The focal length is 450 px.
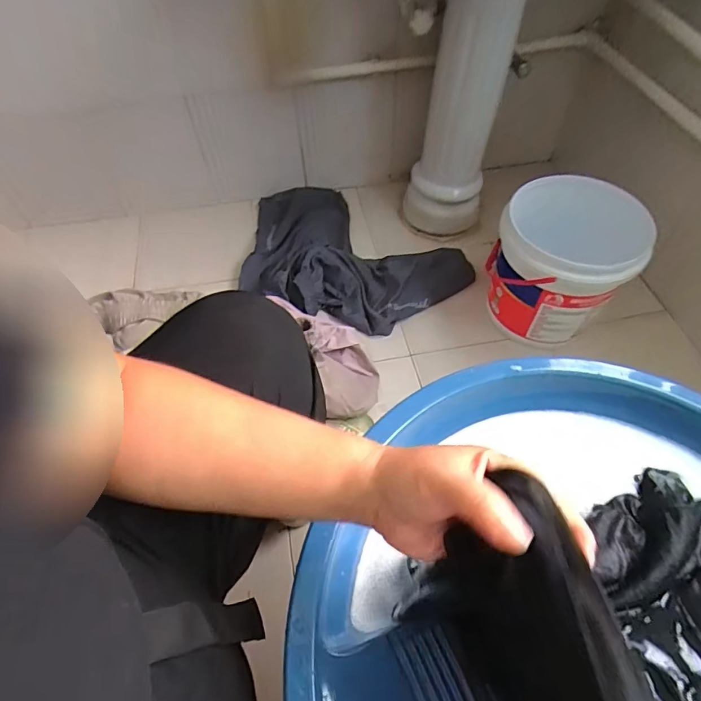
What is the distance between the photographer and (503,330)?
0.960 metres

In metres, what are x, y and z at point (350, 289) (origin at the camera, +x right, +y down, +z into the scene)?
(0.001, -0.143, 1.064)

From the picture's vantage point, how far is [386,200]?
1297 millimetres

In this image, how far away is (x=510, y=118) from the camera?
1.292m

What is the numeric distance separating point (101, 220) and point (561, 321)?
116.8 cm

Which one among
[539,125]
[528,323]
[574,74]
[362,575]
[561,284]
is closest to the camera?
[362,575]

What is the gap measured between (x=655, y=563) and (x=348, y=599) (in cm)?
26.6

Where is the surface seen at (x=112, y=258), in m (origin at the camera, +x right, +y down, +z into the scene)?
(-0.669, -0.259, 1.272)

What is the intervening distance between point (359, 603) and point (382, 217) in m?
1.101

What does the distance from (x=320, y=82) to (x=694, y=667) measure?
3.733 ft

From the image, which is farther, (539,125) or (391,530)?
(539,125)

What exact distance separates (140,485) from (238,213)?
3.534ft

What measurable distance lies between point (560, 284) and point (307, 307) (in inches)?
20.00

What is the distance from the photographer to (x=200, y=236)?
137.4cm

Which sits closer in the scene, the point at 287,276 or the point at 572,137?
the point at 287,276

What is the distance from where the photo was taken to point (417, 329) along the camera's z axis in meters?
1.009

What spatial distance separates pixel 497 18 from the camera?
780 millimetres

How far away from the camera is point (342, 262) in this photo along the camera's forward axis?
40.74 inches

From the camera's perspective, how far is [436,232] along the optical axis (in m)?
1.219

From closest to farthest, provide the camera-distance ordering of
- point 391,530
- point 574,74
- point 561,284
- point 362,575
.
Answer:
point 391,530
point 362,575
point 561,284
point 574,74

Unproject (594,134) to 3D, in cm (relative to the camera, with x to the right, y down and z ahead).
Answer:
(74.3, -66.0, 138.2)

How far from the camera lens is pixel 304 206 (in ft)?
3.918

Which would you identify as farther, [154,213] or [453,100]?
[154,213]
